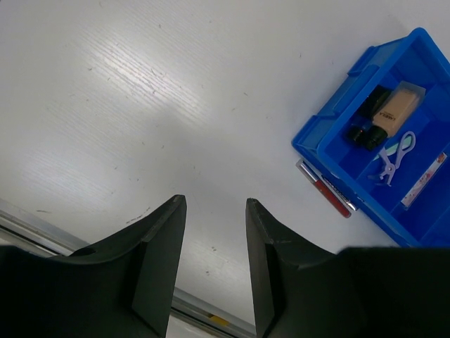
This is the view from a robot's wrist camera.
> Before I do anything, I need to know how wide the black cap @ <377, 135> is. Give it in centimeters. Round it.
3 centimeters.
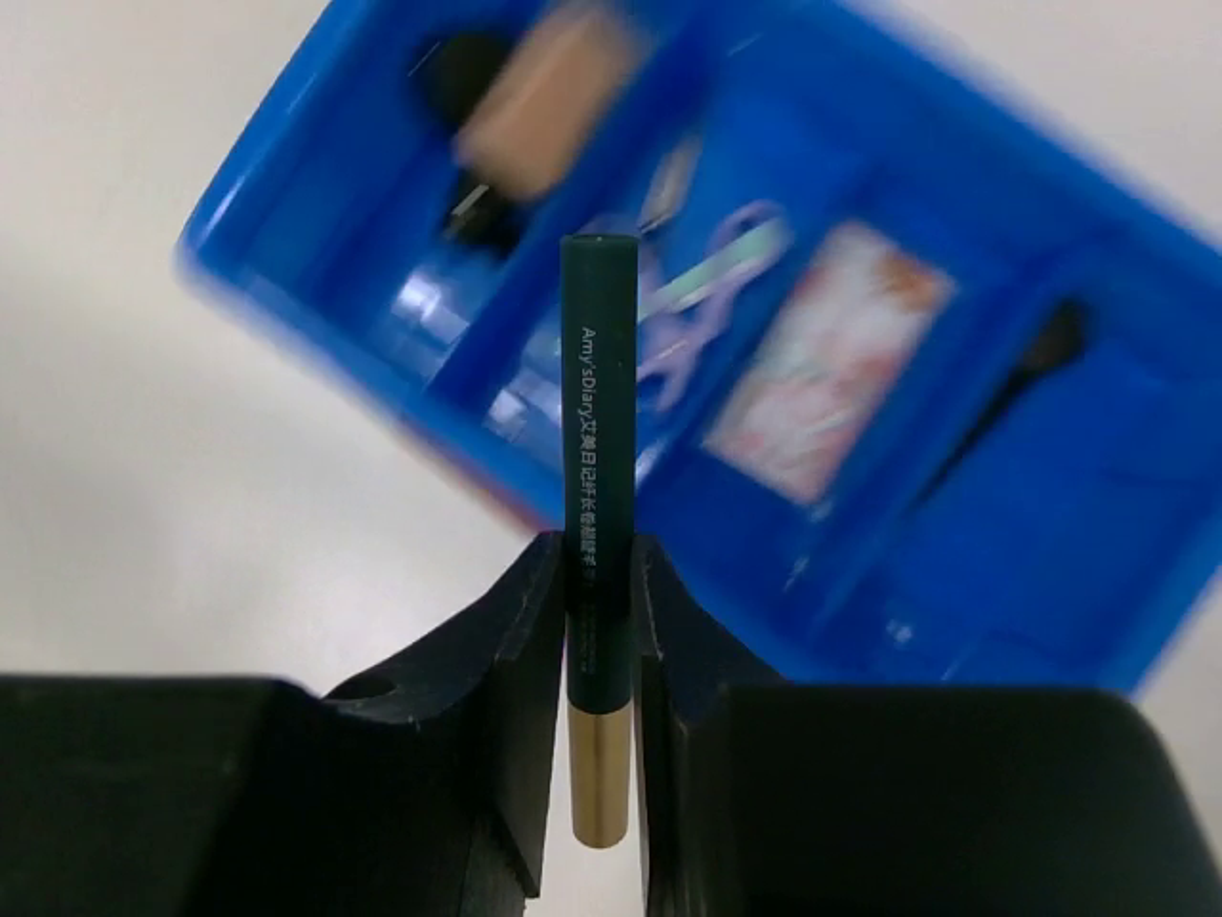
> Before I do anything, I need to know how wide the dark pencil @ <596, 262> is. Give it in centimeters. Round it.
1 centimeter.
